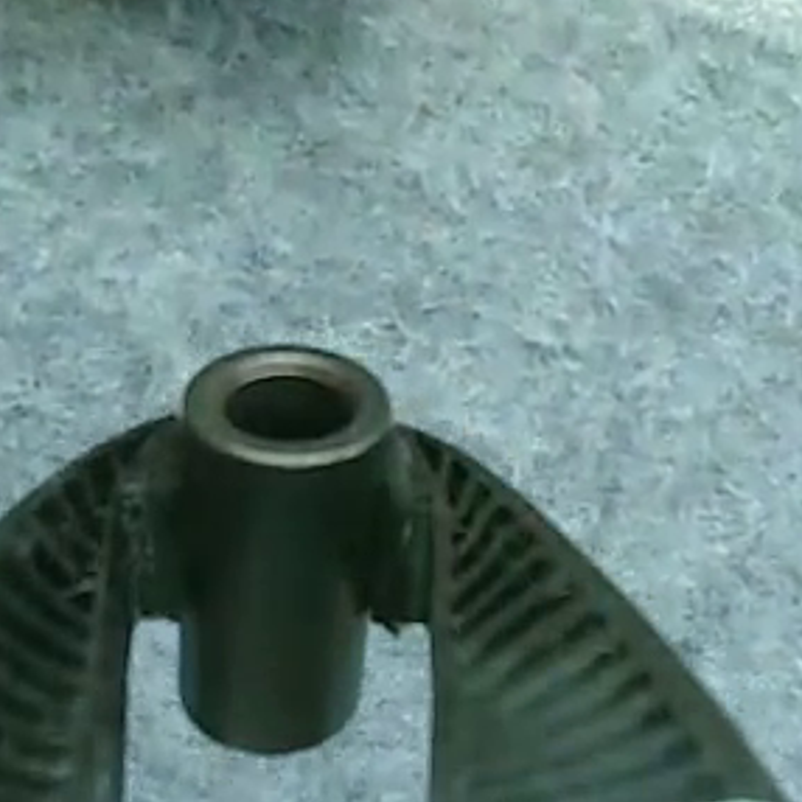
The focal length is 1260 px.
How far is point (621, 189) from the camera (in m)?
0.200
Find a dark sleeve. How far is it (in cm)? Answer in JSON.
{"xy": [273, 559], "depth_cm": 10.8}
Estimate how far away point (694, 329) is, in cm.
20.1
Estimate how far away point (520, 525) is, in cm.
10.9
